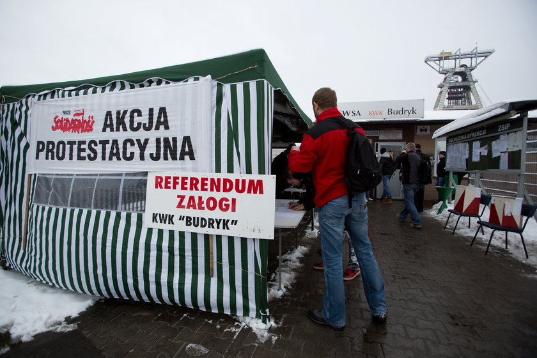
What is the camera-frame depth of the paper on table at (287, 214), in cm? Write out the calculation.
Edge pixels: (275, 214), (300, 214)
Physical size parallel to the image plane ≈ 32.2 cm
Apparent size = 300 - 275 = 25 px
Focal length ≈ 250 px
Depth = focal length × physical size / apparent size = 250 × 32.2 / 25 = 322.0 cm
